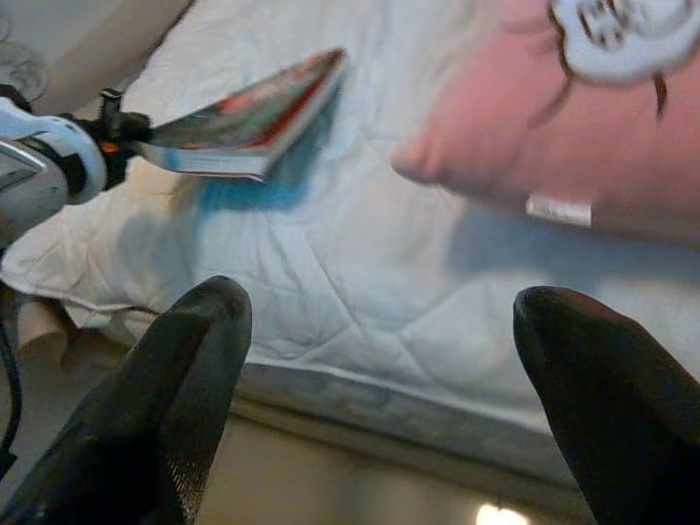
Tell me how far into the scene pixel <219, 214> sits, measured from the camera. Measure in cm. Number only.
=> 41.9
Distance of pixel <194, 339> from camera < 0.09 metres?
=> yes
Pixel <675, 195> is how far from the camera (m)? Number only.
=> 0.199
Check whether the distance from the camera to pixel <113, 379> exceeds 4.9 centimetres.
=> yes
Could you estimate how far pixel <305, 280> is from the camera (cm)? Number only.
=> 36.3
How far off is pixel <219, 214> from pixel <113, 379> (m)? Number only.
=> 0.371
